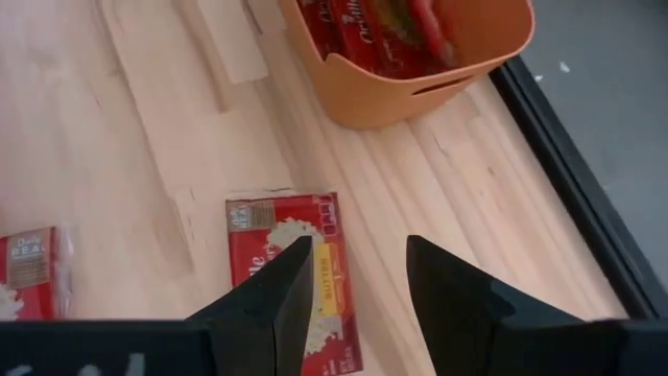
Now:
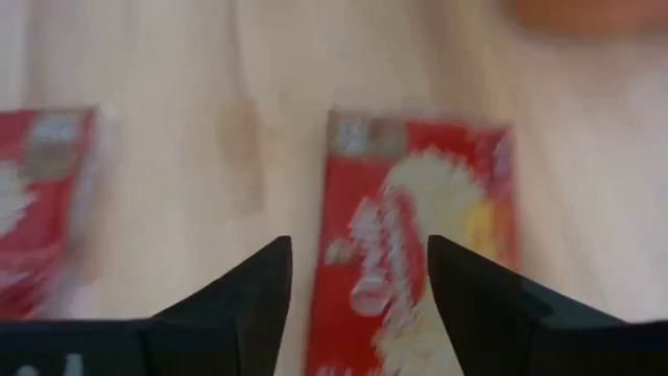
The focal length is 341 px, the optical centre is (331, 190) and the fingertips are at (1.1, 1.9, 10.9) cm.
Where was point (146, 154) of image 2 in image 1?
[103, 251]
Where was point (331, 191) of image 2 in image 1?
[234, 255]
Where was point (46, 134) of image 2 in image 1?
[20, 252]
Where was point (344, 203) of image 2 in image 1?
[243, 261]
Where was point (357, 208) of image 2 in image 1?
[251, 263]
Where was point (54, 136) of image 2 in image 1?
[28, 252]
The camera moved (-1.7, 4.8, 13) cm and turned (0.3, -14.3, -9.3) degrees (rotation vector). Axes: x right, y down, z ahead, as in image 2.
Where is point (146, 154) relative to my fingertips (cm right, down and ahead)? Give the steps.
Match in image 1: (103, 251)
Lens distortion: small
Without the rotation = (103, 251) rotated by (-0.3, 14.3, 9.3) degrees = (204, 219)
Shift in y = 219 − 154 = 65 px
Pixels from centre = 219 − 190 = 29 px
Depth = (focal length × move down − pixels from centre × move ahead) ÷ shift = (341 × 4.8 − 29 × 13) ÷ 65 = (1636.8 − 377) ÷ 65 = 1259.8 ÷ 65 = 19.4 cm
Right of the camera = (x − centre x) × depth ÷ focal length = (146 − 331) × 19.4 ÷ 341 = -10.5 cm
Down from the camera = (y − centre y) × depth ÷ focal length = (154 − 190) × 19.4 ÷ 341 = -2.0 cm
Offset = (right, down, depth) − fingertips = (-10.5, -2.0, 19.4) − (1.1, 1.9, 10.9) = (-11.6, -3.9, 8.5) cm
Between the fingers? no
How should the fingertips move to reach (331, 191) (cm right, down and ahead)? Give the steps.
Match in image 1: (234, 255)
Lens distortion: small
Without the rotation = (234, 255) rotated by (-0.3, 14.3, 9.3) degrees = (312, 245)
Shift in y = 245 − 191 = 54 px
Pixels from centre = 245 − 190 = 55 px
Depth = (focal length × move down − pixels from centre × move ahead) ÷ shift = (341 × 4.8 − 55 × 13) ÷ 54 = (1636.8 − 715) ÷ 54 = 921.8 ÷ 54 = 17.1 cm
Right of the camera = (x − centre x) × depth ÷ focal length = (331 − 331) × 17.1 ÷ 341 = 0.0 cm
Down from the camera = (y − centre y) × depth ÷ focal length = (191 − 190) × 17.1 ÷ 341 = 0.1 cm
Offset = (right, down, depth) − fingertips = (0.0, 0.1, 17.1) − (1.1, 1.9, 10.9) = (-1.1, -1.8, 6.2) cm
Between the fingers? no
